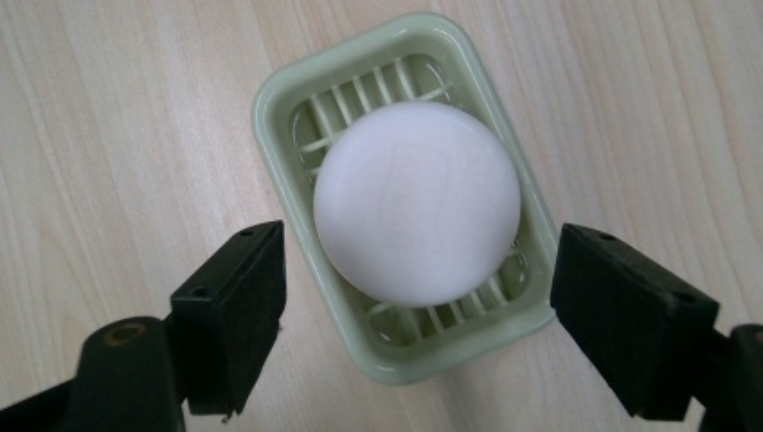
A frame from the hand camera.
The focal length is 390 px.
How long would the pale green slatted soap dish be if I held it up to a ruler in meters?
0.119 meters.

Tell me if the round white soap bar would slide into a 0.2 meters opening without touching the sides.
Yes.

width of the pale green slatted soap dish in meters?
0.084 meters.

